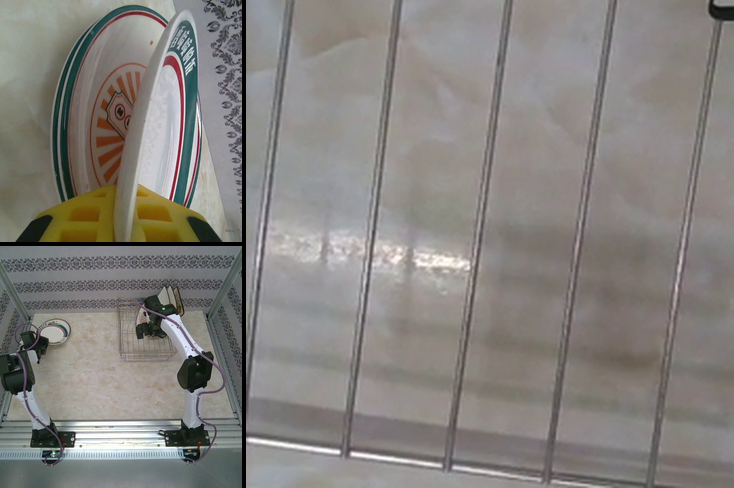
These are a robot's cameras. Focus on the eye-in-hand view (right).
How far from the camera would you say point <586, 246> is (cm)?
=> 26.2
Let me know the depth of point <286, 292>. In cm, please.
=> 27.5
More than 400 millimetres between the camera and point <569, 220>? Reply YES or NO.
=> NO
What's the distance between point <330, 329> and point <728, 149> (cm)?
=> 13.9
